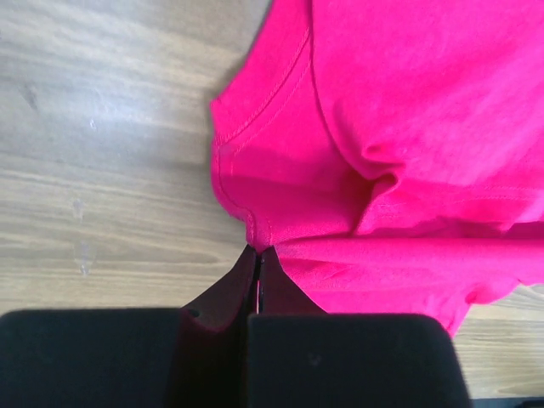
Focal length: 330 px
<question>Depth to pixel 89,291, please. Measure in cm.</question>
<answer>About 20.7 centimetres.</answer>
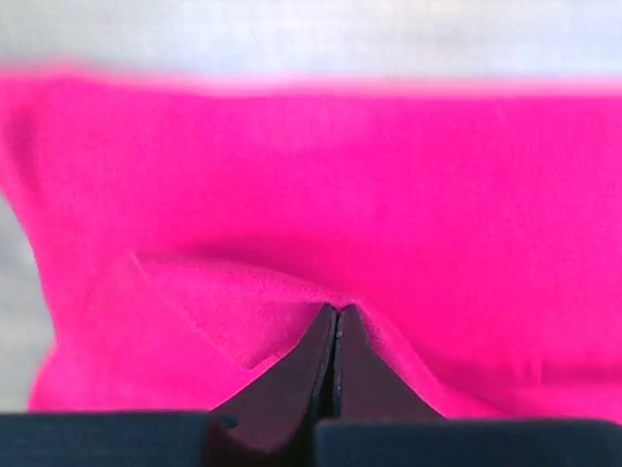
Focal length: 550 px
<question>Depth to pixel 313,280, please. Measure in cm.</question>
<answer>About 24.6 centimetres.</answer>
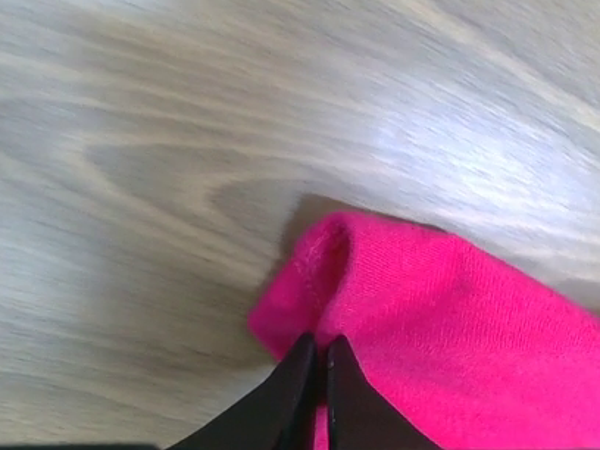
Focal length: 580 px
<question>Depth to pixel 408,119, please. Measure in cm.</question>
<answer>About 14.0 centimetres.</answer>
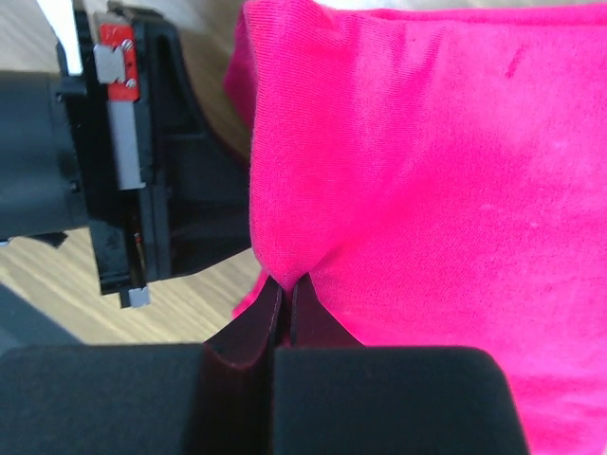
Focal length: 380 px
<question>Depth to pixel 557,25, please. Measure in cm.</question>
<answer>About 15.7 centimetres.</answer>
